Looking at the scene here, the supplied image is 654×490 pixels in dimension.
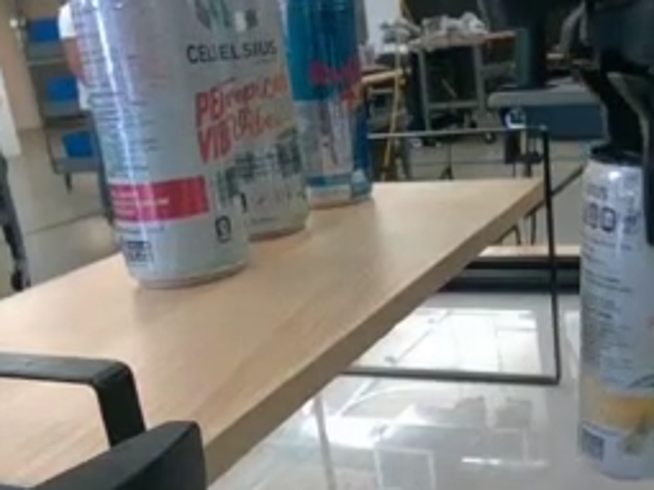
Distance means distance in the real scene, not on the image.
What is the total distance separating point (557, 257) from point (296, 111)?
0.41m

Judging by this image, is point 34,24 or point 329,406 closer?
point 329,406

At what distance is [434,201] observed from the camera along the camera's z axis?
0.51 m

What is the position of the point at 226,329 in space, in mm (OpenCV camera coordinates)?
(-37, 33, 326)

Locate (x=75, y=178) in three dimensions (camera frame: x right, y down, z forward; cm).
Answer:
(-127.1, -33.2, 454.4)

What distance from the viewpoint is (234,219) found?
1.307 ft

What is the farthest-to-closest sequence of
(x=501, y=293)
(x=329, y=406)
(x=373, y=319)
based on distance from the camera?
1. (x=501, y=293)
2. (x=329, y=406)
3. (x=373, y=319)

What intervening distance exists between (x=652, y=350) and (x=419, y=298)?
0.11 m

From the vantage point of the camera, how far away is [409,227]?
1.468 feet

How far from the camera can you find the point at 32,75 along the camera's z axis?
15.118 feet

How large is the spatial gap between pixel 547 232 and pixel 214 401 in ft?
2.21

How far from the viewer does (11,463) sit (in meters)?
0.23

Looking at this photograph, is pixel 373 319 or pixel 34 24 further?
pixel 34 24

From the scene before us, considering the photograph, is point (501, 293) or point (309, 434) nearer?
point (309, 434)

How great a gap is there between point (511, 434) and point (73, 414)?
0.34 m

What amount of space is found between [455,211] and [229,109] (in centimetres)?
14.2

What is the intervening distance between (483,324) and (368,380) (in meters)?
0.13

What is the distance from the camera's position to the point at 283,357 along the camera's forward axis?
0.29 metres

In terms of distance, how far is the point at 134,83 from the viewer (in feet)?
1.19

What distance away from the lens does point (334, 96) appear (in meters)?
0.51

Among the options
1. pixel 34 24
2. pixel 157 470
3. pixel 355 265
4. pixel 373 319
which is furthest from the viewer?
pixel 34 24

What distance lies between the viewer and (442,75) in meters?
4.20

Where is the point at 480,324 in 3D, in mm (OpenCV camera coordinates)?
(139, 71, 733)
